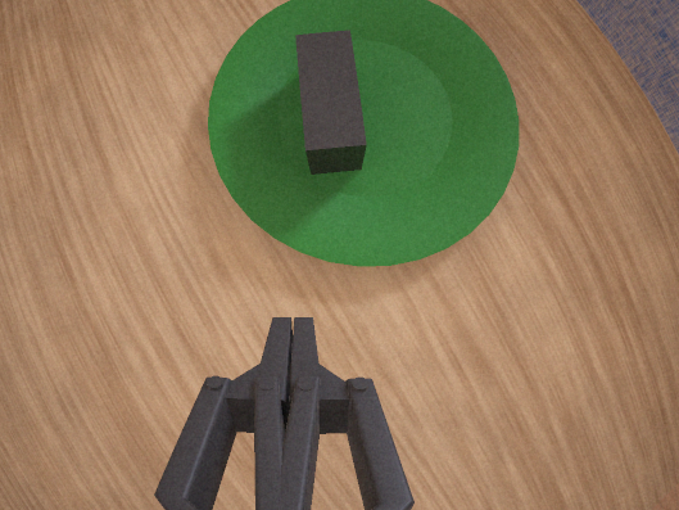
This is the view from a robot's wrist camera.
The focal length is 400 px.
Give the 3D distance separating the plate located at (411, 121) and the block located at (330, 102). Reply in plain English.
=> A string stretched from the plate located at (411, 121) to the block located at (330, 102) would measure 6.6 centimetres.
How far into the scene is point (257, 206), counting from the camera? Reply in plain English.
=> The estimated depth of point (257, 206) from the camera is 22.2 centimetres.
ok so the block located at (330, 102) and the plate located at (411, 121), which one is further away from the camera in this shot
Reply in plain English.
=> Of the pair the block located at (330, 102) and the plate located at (411, 121), the one farther out is the plate.
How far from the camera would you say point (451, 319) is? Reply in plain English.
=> Point (451, 319) lies at roughly 23.2 centimetres from the camera.
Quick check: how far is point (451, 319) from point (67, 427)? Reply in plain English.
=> Taking depth into account, point (451, 319) and point (67, 427) are 27.7 centimetres apart.
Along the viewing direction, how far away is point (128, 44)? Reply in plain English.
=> The camera is separated from point (128, 44) by 24.6 centimetres.
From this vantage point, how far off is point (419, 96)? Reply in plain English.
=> The distance from the camera to point (419, 96) is 23.9 centimetres.
